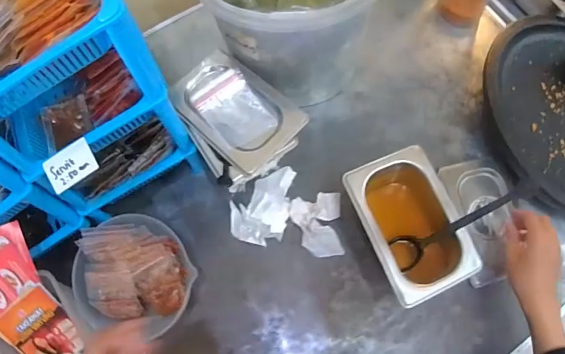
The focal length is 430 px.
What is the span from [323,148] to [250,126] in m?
0.15

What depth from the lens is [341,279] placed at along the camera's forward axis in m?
0.57

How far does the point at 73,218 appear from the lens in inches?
21.68

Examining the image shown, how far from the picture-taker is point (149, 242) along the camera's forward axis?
0.51 m

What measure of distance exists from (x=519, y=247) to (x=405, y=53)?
0.38 meters

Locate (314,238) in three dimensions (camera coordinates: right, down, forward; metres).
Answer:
(0.043, 0.082, 0.574)

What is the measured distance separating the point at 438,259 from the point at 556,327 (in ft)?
0.59

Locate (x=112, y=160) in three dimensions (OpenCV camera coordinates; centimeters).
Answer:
(-23.1, -2.1, 55.4)

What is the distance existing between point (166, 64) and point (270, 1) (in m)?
0.32

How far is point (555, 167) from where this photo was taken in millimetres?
546

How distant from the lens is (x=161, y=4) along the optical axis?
2.751ft

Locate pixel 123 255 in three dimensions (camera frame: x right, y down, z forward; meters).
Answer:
(-0.207, 0.102, 0.524)

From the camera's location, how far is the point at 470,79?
67.1 centimetres

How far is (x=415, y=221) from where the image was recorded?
1.794 ft

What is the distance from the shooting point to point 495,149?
2.016 ft

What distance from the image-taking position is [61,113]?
1.540ft

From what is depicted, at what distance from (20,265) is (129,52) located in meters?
0.32
